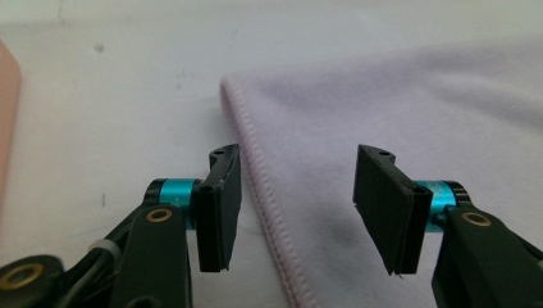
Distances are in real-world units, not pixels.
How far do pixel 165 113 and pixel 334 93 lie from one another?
0.301 feet

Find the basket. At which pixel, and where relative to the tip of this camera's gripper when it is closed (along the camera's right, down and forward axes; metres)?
[9,116], offset (-0.128, -0.024, 0.011)

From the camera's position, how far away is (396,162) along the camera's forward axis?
13.3cm

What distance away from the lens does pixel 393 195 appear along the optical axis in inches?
2.96

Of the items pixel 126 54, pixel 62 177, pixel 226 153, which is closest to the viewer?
pixel 226 153

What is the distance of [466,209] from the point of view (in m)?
0.070

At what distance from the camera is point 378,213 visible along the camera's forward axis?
0.272ft

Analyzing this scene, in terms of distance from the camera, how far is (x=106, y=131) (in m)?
0.133

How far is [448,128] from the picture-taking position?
15.8 cm

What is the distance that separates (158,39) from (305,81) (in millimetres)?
100

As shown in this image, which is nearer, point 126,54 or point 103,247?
point 103,247

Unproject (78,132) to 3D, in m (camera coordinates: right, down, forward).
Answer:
(-0.091, -0.010, 0.131)

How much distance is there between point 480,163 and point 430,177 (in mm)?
43

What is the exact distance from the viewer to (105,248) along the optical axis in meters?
0.063

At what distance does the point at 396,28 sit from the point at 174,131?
18.3cm

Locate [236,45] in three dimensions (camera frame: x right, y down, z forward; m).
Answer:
(-0.023, -0.070, 0.180)

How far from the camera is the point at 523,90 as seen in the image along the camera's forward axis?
18.6cm

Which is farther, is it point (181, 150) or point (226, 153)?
point (181, 150)
